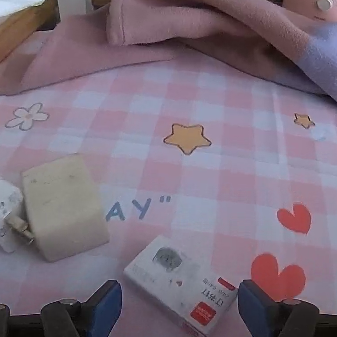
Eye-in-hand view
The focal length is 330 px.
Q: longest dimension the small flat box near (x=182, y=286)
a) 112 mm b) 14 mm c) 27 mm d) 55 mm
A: d
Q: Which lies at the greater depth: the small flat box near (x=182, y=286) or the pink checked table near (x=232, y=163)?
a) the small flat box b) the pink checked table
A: b
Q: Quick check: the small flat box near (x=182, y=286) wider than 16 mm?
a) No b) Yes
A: b
